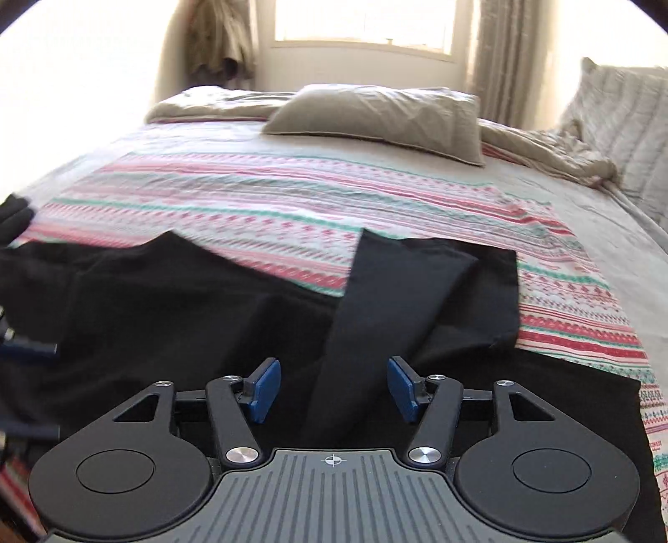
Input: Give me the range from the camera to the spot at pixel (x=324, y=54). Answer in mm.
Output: 1901mm
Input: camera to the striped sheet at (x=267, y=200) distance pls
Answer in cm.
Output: 46.1cm
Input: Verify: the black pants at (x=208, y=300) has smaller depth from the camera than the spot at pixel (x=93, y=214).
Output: yes
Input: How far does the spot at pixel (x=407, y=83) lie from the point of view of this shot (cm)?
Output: 194.1cm
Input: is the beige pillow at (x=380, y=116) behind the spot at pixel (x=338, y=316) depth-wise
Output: yes
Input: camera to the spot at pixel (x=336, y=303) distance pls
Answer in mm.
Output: 287mm
